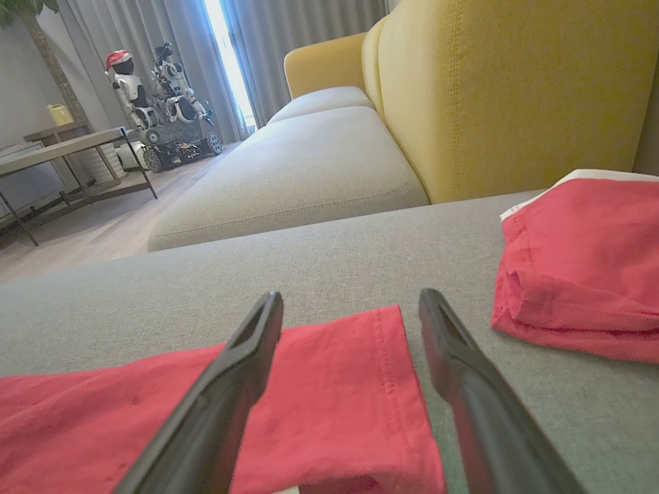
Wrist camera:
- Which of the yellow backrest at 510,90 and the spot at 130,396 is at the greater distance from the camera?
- the yellow backrest at 510,90
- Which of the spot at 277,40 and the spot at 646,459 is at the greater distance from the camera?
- the spot at 277,40
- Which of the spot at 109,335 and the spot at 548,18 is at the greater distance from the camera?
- the spot at 548,18
